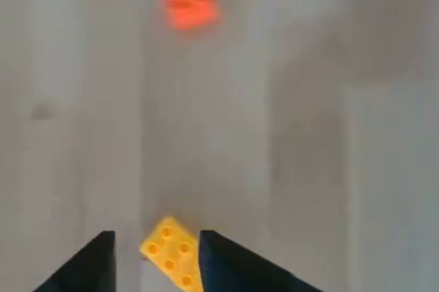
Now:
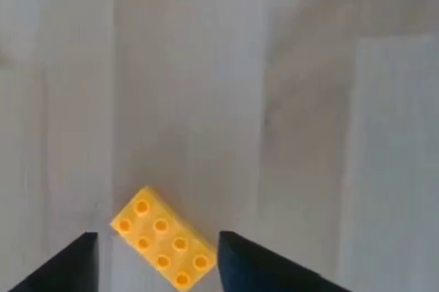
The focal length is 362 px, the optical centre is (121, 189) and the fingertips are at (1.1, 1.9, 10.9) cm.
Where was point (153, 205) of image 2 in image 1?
[176, 231]
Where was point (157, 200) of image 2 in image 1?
[179, 226]
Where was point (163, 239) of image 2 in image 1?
[187, 260]
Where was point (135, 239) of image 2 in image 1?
[161, 261]
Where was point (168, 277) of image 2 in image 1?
out of view
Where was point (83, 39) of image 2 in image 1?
[115, 95]
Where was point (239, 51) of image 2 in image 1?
[245, 100]
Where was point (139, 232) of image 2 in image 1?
[165, 255]
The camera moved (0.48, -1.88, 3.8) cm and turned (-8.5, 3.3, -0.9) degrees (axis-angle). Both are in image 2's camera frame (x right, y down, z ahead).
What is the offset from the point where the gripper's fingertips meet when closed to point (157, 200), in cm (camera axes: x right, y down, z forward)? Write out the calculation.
Match in image 1: (179, 226)
Lens distortion: small
Without the rotation = (179, 226) rotated by (8.5, -3.3, 0.9) degrees = (157, 173)
Parallax in y = 173 - 200 = -27 px
Pixels from centre = 173 - 189 = -16 px
Depth = (focal length · move down - pixels from centre · move ahead) / parallax = (362 · (-1.88) - (-16) · 3.8) / (-27) = (-680.56 - (-60.8)) / (-27) = -619.76 / (-27) = 23.0 cm
Right of the camera = (x - centre x) · depth / focal length = (157 - 121) · 23.0 / 362 = 2.3 cm
Down from the camera = (y - centre y) · depth / focal length = (200 - 189) · 23.0 / 362 = 0.7 cm
From the fingertips = (right, down, depth) - fingertips = (2.3, 0.7, 23.0) - (1.1, 1.9, 10.9) = (1.2, -1.2, 12.1) cm
Would the fingertips close on that exact spot? no
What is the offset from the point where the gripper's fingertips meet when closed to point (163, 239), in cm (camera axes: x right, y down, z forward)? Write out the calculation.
Match in image 1: (187, 260)
Lens distortion: small
Without the rotation = (187, 260) rotated by (8.5, -3.3, 0.9) degrees = (164, 206)
Parallax in y = 206 - 239 = -33 px
Pixels from centre = 206 - 189 = 17 px
Depth = (focal length · move down - pixels from centre · move ahead) / parallax = (362 · (-1.88) - 17 · 3.8) / (-33) = (-680.56 - 64.6) / (-33) = -745.16 / (-33) = 22.6 cm
Right of the camera = (x - centre x) · depth / focal length = (163 - 121) · 22.6 / 362 = 2.6 cm
Down from the camera = (y - centre y) · depth / focal length = (239 - 189) · 22.6 / 362 = 3.1 cm
From the fingertips = (right, down, depth) - fingertips = (2.6, 3.1, 22.6) - (1.1, 1.9, 10.9) = (1.5, 1.2, 11.7) cm
Would the fingertips close on that exact spot? no
